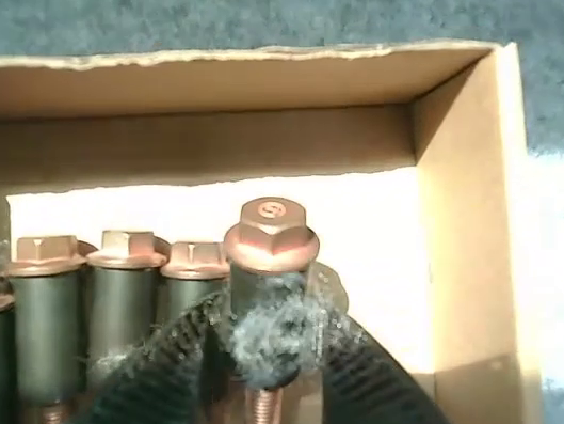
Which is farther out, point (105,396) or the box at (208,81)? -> the box at (208,81)
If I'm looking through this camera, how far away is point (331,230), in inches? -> 6 in
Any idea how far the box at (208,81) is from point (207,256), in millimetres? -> 45 mm
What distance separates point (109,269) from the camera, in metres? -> 0.13 m
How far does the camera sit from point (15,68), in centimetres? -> 10 cm
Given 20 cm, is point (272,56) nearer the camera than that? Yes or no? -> yes
